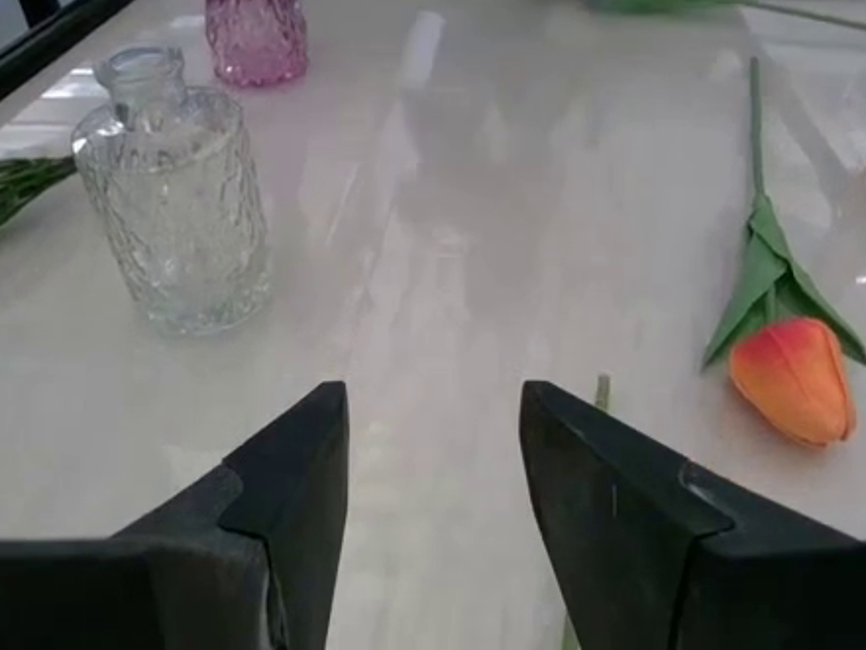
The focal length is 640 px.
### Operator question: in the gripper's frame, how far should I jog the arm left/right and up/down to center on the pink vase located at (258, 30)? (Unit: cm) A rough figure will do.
The sideways and vertical offset from the gripper's axis to the pink vase located at (258, 30) is 9 centimeters to the left and 8 centimeters up.

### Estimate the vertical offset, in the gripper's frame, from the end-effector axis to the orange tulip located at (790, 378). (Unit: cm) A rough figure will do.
The up/down offset of the orange tulip located at (790, 378) from the tool axis, in gripper coordinates, is 4 centimeters down.

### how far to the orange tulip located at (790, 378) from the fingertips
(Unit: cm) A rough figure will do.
Measured from the fingertips, the orange tulip located at (790, 378) is 16 centimeters away.

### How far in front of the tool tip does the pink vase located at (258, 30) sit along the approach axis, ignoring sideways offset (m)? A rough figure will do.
To be level with the pink vase located at (258, 30), the gripper must still advance 0.36 meters.

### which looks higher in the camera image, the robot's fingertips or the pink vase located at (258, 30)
In the camera image, the pink vase located at (258, 30) appears higher than the robot's fingertips.

